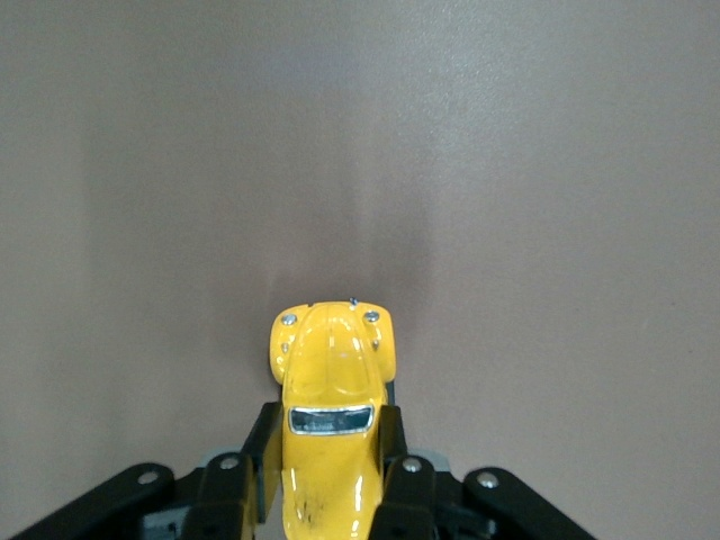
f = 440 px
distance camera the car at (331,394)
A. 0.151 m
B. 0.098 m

A.

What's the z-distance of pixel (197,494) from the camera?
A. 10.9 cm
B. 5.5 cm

A.

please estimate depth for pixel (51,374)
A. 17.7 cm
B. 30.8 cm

A.

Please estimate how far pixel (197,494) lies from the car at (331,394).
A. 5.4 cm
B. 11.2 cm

A.

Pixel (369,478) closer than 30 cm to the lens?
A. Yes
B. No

A.

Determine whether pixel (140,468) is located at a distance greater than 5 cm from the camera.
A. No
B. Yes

B.

